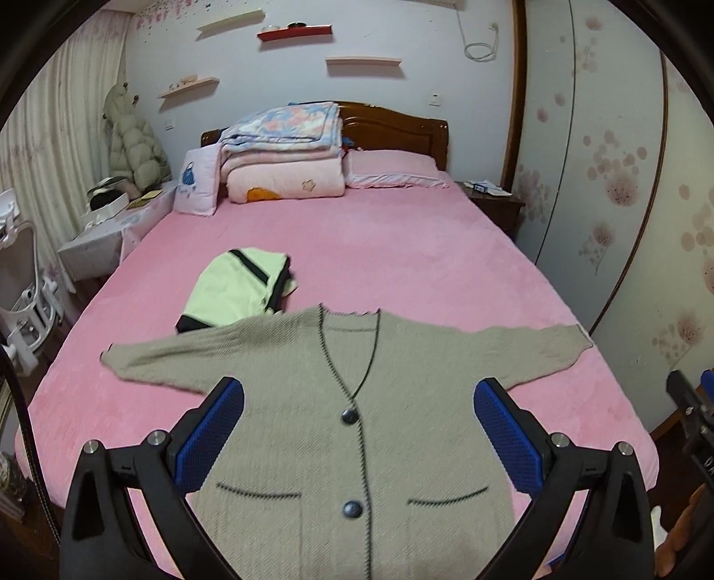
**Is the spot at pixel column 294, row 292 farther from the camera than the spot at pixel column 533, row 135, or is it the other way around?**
the spot at pixel column 533, row 135

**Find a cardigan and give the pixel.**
column 357, row 428

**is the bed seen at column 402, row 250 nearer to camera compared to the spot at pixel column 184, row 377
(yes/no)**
no

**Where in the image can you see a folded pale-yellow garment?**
column 237, row 286

